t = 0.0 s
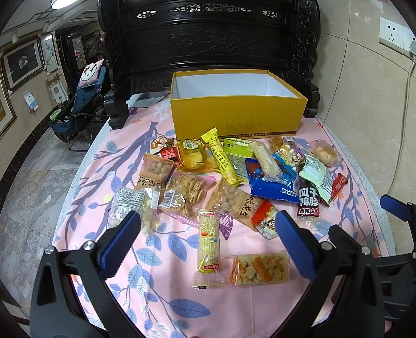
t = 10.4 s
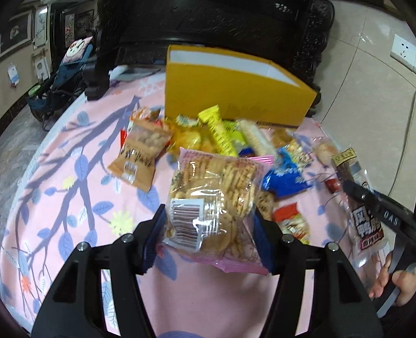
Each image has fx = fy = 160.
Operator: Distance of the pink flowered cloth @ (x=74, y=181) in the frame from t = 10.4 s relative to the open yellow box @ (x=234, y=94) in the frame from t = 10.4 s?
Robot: 30.2 cm.
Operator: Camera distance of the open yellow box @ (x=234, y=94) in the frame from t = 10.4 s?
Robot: 26.8 cm.
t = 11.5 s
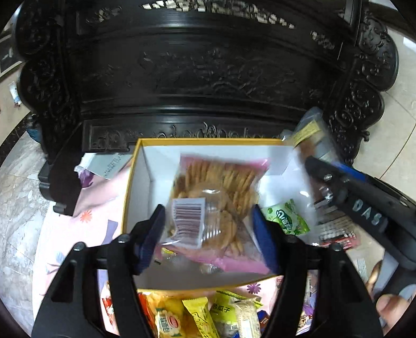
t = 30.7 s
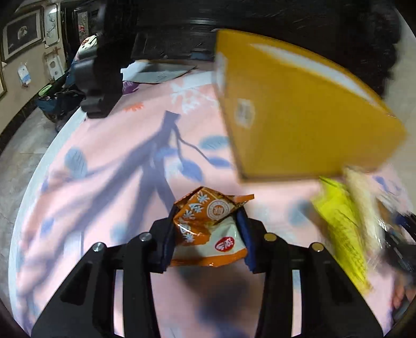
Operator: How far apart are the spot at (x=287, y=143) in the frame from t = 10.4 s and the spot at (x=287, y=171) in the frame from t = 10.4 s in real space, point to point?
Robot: 10.9 cm.
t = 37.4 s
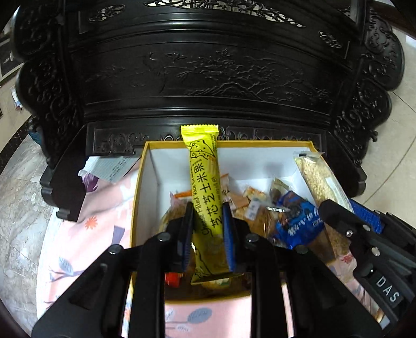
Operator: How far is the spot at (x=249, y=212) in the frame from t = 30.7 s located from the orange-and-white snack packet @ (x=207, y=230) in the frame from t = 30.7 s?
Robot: 6.3 cm.
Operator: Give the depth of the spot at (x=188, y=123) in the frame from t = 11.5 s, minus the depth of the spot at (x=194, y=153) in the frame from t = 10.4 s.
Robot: 21.1 cm.
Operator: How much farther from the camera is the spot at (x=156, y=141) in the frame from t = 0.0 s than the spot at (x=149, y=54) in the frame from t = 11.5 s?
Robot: 13.4 cm.
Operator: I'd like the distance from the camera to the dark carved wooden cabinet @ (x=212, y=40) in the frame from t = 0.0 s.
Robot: 44.0 cm.
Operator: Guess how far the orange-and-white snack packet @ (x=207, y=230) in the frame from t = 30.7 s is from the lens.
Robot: 9.5 cm.
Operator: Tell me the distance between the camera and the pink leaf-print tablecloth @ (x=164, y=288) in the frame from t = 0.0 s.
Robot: 18.8 cm.
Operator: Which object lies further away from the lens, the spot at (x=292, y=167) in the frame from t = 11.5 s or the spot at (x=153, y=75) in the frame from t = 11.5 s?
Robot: The spot at (x=292, y=167) in the frame from t = 11.5 s.
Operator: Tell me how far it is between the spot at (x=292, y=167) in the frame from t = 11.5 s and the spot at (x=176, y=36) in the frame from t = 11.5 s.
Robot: 36.0 cm.
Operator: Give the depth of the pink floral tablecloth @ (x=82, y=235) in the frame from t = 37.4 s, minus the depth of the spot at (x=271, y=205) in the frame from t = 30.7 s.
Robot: 7.3 cm.
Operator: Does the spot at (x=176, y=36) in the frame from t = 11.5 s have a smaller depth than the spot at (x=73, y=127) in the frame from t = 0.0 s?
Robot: Yes.
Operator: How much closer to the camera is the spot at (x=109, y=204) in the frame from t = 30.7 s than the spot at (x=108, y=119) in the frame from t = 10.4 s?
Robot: 14.2 cm.
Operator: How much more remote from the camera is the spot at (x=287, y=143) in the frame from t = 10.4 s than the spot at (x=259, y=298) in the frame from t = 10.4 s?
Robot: 16.3 cm.
